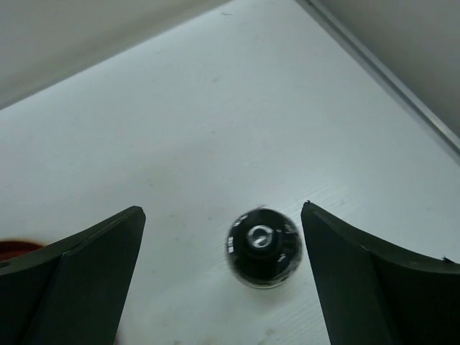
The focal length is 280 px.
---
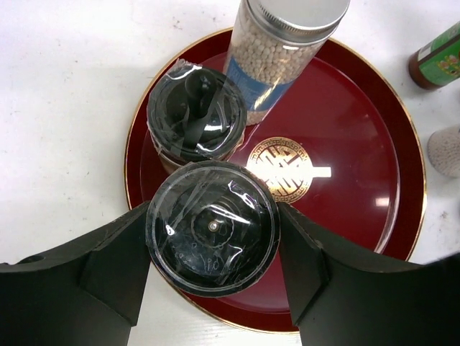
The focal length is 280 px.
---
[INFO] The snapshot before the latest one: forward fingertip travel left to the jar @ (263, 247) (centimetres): 0.6
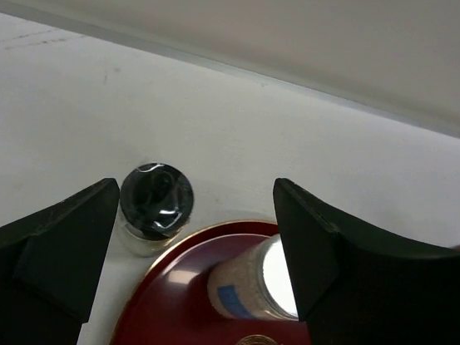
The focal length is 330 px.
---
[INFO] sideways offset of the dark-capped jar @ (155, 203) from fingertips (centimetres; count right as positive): -3.4
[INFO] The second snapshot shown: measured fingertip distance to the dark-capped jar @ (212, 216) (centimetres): 1.9
